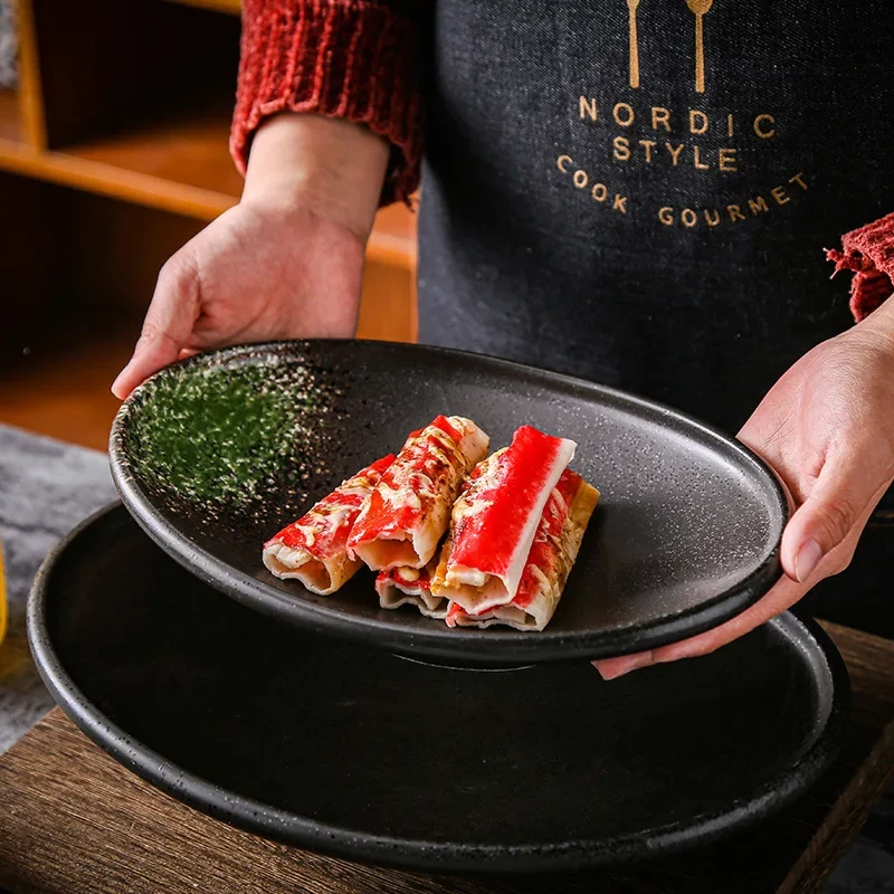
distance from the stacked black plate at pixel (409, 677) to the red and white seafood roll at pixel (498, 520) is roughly 0.078 m
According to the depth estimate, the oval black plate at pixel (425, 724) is 0.718 m from the camera.
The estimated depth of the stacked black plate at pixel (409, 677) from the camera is 0.743 m.
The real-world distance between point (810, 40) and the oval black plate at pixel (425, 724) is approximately 0.343 m.
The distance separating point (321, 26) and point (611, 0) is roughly 0.162 m.
